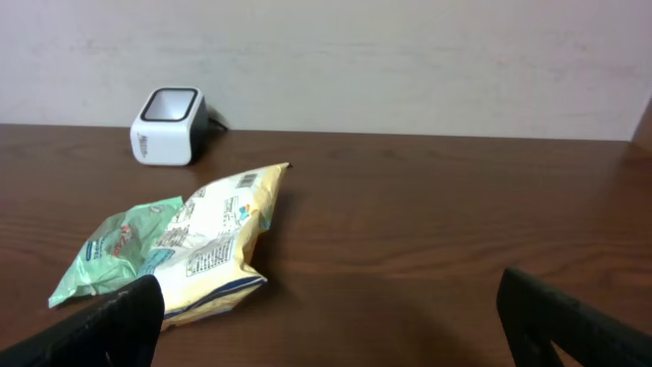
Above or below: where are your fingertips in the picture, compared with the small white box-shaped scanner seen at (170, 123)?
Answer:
below
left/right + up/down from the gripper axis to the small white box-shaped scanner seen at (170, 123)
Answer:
0.220 metres to the left, 0.048 metres down
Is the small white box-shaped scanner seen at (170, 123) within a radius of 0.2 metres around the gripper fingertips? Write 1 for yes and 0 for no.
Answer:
0
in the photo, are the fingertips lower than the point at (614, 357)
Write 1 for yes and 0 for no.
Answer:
0
